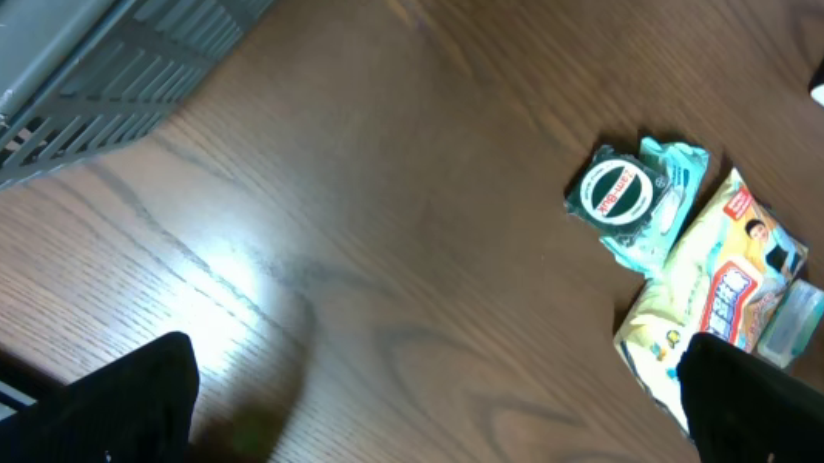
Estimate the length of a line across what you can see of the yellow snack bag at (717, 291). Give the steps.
True span ≈ 18.8 cm
Endpoints: (645, 387), (774, 217)
Span in the image = √((774 − 645)² + (387 − 217)²) = 213 px
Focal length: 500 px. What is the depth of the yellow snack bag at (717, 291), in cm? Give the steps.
Distance from the camera = focal length × true span / span in the image = 500 × 18.8 / 213 = 44.1 cm
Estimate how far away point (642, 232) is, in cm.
41.3
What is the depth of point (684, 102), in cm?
45.0
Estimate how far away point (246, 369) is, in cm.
40.8
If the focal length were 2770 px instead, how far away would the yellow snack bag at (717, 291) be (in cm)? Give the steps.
Distance from the camera = focal length × true span / span in the image = 2770 × 18.8 / 213 = 244.5 cm
